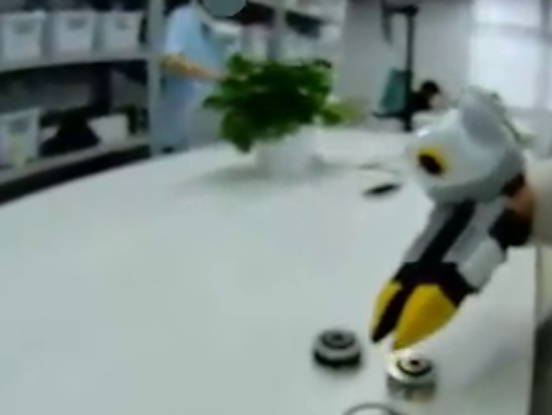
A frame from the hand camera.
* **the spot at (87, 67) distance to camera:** 2.7 m.
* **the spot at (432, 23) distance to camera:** 5.0 m.
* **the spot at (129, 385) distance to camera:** 0.3 m.
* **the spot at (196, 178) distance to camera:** 1.1 m.
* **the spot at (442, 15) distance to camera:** 4.9 m.
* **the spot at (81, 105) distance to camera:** 2.8 m.
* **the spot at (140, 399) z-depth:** 0.3 m.
